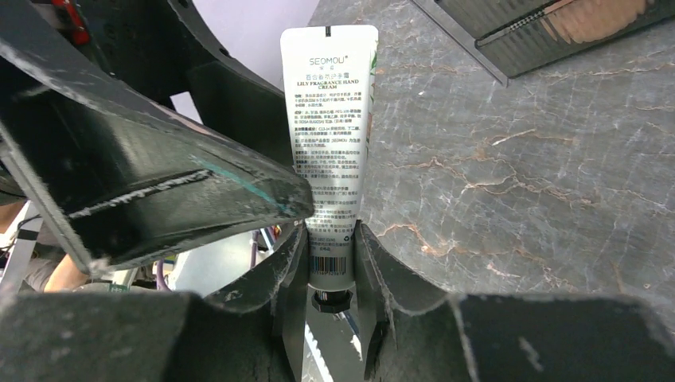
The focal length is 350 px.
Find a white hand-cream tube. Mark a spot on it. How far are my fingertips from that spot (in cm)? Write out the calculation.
Where the fingertips would meet: pixel (332, 230), depth: about 15.0 cm
White hand-cream tube: pixel (329, 119), depth: about 13.0 cm
Forward = object depth - fingertip depth = 13.0 - 15.0 = -2.0 cm
Right of the fingertips: about -0.1 cm
Down from the fingertips: about -4.4 cm
Distance = sqrt(forward^2 + right^2 + down^2) = sqrt((-2.0)^2 + (-0.1)^2 + (-4.4)^2) = 4.8 cm
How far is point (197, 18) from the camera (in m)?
0.176
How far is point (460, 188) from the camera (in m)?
0.291
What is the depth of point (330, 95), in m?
0.128
